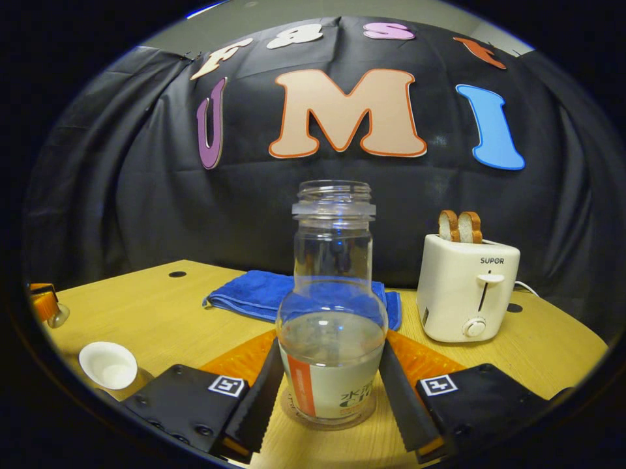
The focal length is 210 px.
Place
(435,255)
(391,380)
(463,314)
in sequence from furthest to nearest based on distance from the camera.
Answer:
1. (435,255)
2. (463,314)
3. (391,380)

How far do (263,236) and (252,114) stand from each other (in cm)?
40.4

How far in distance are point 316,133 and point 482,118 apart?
425mm

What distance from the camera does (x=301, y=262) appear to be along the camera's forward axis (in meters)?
0.097

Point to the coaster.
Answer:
(294, 412)

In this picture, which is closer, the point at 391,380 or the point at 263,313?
the point at 391,380

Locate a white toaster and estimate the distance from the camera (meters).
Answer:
(469, 286), 0.195 meters

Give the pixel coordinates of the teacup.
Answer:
(109,365)

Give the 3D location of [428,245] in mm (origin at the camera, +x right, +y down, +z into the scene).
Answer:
(204, 22, 331)

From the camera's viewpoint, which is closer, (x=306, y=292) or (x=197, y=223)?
(x=306, y=292)

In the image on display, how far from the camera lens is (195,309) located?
0.334 m

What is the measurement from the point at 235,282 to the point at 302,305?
1.261ft

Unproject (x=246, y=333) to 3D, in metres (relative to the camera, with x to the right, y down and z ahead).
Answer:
(-0.106, 0.170, 0.274)

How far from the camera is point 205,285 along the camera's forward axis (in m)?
0.468

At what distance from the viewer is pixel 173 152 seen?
2.045ft

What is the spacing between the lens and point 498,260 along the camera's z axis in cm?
17.5

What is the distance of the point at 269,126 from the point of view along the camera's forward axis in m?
0.482

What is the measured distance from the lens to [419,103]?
35.1 cm

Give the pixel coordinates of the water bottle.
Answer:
[331,326]

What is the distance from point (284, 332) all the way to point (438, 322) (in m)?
0.236

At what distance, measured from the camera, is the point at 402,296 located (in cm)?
41.2
